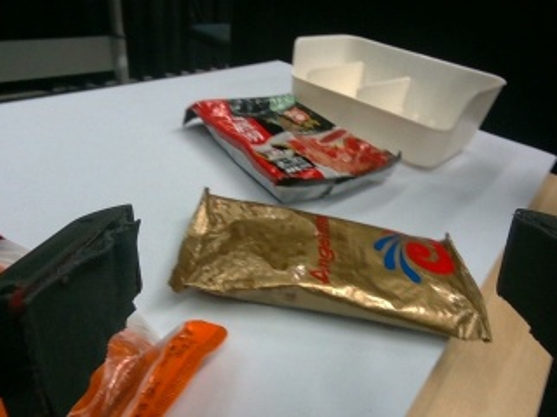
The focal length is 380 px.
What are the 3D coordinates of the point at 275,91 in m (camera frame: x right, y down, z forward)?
(-0.004, -0.184, 0.591)

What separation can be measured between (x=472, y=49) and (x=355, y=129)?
1.557 ft

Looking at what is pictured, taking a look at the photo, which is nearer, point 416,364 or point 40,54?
point 416,364

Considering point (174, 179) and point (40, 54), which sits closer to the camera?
point (174, 179)

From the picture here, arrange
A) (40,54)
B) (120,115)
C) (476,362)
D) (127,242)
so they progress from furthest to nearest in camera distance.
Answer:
(40,54) > (120,115) > (476,362) > (127,242)

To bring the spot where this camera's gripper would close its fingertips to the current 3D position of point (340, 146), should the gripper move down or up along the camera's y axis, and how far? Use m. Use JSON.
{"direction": "up", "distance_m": 0.071}

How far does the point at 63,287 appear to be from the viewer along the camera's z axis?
2.38 inches

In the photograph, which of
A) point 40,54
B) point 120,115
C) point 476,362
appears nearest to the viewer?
point 476,362

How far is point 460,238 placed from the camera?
0.322 meters

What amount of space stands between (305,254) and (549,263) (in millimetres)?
166

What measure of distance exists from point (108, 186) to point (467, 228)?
0.316 metres

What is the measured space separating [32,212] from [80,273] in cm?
26.3

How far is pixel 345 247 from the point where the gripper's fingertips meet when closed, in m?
0.138

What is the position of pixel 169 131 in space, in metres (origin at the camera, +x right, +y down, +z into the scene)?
(-0.121, -0.087, 0.423)

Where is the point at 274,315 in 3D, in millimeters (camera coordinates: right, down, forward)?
(-3, 65, 230)

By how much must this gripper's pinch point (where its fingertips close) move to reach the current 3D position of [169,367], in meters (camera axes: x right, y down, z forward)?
(-0.060, 0.063, 0.055)

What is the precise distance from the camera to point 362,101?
1.404ft

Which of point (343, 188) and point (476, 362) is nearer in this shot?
point (476, 362)

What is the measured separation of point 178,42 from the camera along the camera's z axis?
2.460 metres

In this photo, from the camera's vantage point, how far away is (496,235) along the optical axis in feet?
1.090

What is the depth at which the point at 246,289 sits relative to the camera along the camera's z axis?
0.219 meters

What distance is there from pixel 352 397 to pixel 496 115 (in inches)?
28.05

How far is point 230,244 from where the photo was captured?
244 millimetres

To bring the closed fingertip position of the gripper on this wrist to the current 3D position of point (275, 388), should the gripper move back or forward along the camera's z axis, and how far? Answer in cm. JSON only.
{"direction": "forward", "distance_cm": 7.8}

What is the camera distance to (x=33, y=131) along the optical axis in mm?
385

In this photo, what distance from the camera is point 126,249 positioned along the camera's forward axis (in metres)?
0.078
